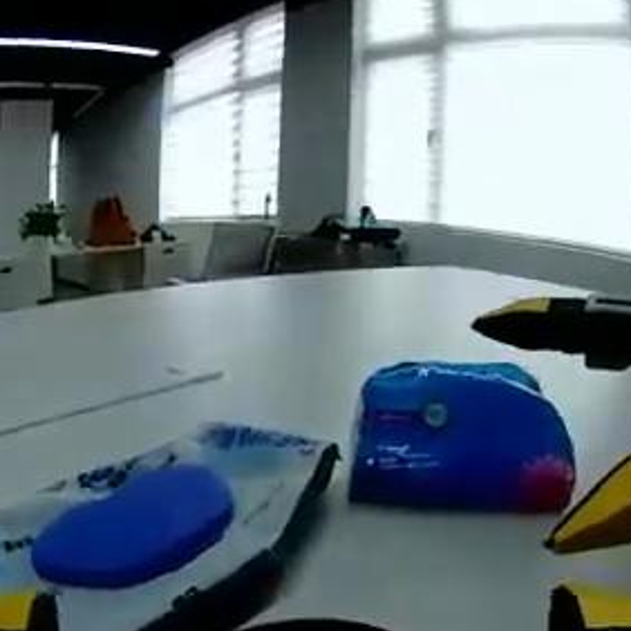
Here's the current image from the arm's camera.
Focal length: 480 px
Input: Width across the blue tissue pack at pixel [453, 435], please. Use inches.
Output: 3.4
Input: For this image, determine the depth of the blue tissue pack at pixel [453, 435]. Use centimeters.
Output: 26.4
